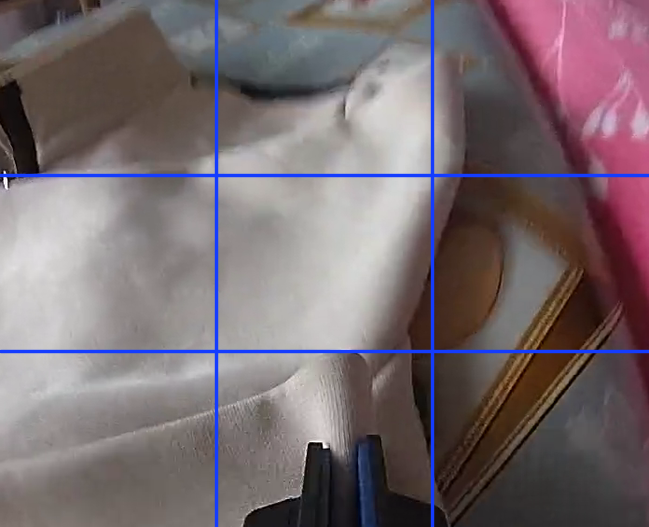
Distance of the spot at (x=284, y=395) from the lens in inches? 5.6 inches.
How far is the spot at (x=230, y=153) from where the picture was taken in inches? 10.4 inches.
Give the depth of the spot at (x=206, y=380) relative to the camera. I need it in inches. 6.4 inches.
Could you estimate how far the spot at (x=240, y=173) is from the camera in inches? 9.7 inches.
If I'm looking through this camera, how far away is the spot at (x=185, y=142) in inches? 11.5 inches.
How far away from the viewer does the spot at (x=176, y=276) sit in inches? 8.1 inches.
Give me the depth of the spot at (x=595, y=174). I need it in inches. 9.8 inches.
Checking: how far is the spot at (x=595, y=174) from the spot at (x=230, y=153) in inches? 6.8 inches.
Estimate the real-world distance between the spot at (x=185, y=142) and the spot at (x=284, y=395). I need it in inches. 7.4 inches.
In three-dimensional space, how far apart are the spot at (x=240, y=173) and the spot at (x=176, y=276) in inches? 2.4 inches.
